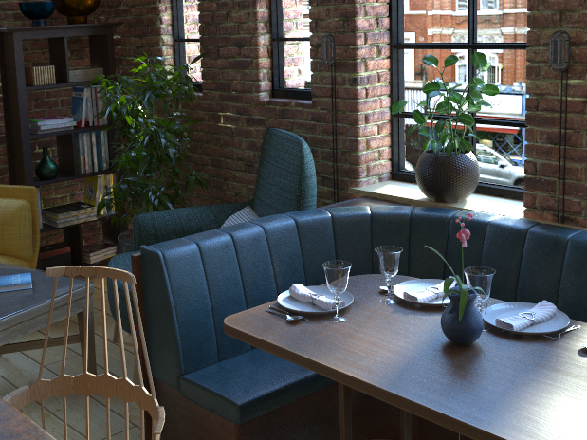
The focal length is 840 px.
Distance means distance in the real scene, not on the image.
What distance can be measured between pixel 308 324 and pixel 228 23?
7.79 ft

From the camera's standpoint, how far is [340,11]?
4.01 m

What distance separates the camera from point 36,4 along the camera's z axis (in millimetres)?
4856

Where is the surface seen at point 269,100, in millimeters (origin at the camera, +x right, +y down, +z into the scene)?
(-130, -646, 4507)

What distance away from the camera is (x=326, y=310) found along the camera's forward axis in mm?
2942

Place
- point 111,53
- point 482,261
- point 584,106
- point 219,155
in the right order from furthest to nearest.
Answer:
1. point 111,53
2. point 219,155
3. point 482,261
4. point 584,106

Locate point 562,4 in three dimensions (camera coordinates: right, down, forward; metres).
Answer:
(1.01, -0.82, 3.20)

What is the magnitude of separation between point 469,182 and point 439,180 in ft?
0.44

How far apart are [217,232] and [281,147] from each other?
0.87 m

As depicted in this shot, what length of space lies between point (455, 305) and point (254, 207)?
6.37 feet

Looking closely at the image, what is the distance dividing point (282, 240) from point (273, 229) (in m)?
0.06

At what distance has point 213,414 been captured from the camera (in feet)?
10.1

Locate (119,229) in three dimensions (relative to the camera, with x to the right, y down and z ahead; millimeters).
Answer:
(-1176, 68, 5584)

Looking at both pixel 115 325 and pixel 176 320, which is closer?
pixel 176 320

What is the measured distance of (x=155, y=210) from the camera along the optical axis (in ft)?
15.1

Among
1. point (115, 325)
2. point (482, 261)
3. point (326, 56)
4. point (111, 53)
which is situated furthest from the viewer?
point (111, 53)

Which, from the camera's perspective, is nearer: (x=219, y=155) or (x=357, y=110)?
(x=357, y=110)

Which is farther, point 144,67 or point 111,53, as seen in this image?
point 111,53

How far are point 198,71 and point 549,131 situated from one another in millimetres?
2468

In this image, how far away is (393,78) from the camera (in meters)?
4.18

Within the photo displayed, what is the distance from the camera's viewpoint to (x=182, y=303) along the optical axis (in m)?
3.17

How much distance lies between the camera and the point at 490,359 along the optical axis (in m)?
2.53

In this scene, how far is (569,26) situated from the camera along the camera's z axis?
3195 mm
